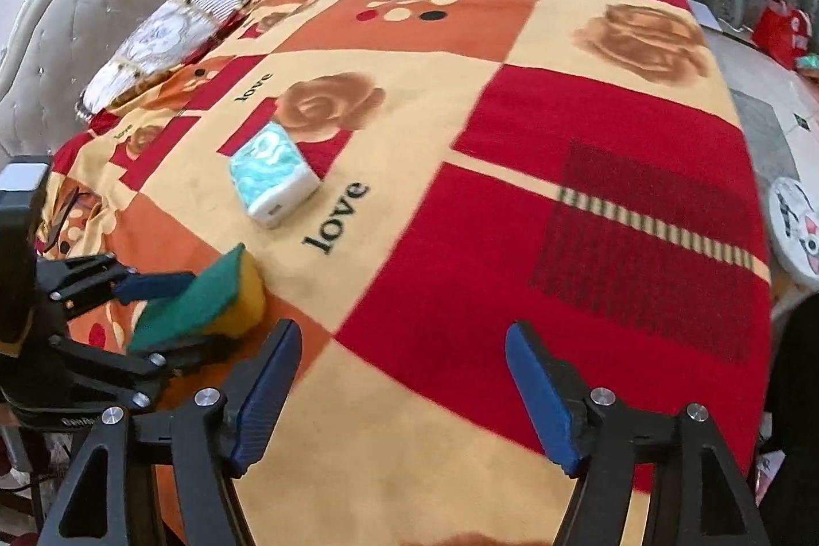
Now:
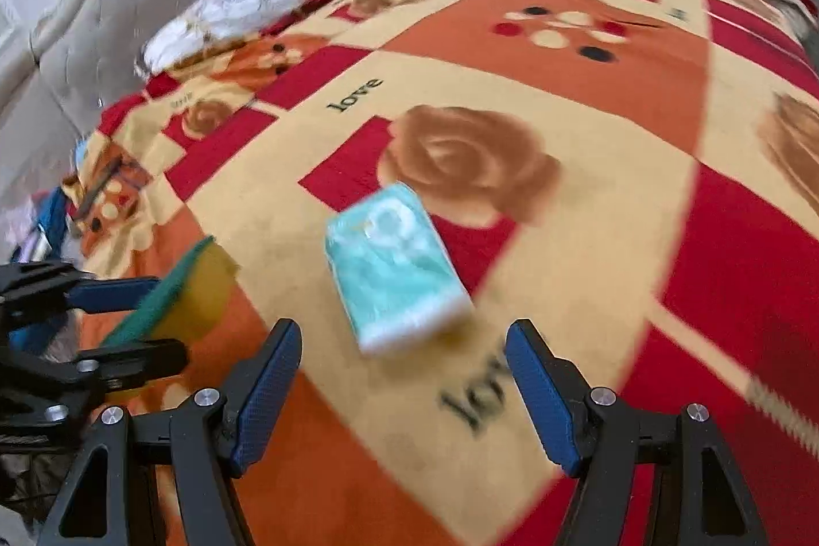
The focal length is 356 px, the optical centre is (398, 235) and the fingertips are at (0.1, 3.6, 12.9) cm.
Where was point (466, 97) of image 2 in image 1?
[328, 68]
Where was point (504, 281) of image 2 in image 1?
[341, 163]
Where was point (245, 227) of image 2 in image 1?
[182, 190]
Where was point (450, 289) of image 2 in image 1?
[299, 167]
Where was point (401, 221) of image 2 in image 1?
[271, 141]
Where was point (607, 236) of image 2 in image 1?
[414, 122]
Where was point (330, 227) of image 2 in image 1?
[231, 159]
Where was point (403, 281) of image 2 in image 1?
[272, 171]
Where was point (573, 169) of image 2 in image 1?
[394, 91]
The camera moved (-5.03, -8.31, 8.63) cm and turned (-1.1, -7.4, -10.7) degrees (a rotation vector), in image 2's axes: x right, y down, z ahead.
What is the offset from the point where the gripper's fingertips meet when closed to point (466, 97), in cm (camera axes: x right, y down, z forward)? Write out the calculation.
Match in image 1: (328, 68)
Lens distortion: too large to triangulate
Estimated depth ≈ 26.6 cm
Right of the camera ≈ 5.5 cm
Down from the camera ≈ -11.1 cm
Offset = (right, down, depth) - fingertips = (5.5, -11.1, 26.6) - (0.1, 3.6, 12.9) = (5.4, -14.7, 13.7) cm
Between the fingers? no
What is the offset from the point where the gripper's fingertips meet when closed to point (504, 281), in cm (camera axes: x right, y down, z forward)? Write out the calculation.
Match in image 1: (341, 163)
Lens distortion: small
Corrected for the turn = (341, 163) rotated by (1.1, 7.4, 10.7) degrees = (402, 152)
Disparity in y = 152 - 281 = -129 px
Pixels from centre = 152 - 235 = -83 px
Depth = (focal length × move down - pixels from centre × move ahead) / disparity = (356 × (-8.31) - (-83) × 8.63) / (-129) = (-2958.36 - (-716.29)) / (-129) = -2242.07 / (-129) = 17.4 cm
Right of the camera ≈ 5.4 cm
Down from the camera ≈ 2.4 cm
Offset = (right, down, depth) - fingertips = (5.4, 2.4, 17.4) - (0.1, 3.6, 12.9) = (5.3, -1.2, 4.5) cm
Between the fingers? no
